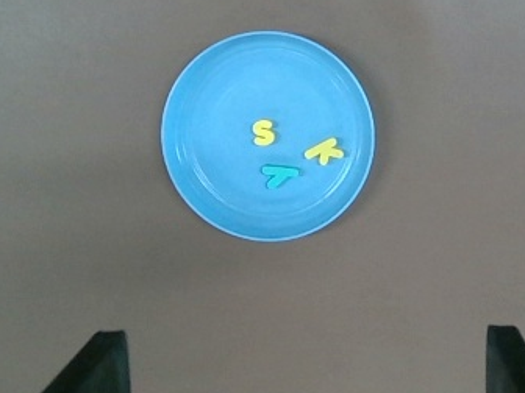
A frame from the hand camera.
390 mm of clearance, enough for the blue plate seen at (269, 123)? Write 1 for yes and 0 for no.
1
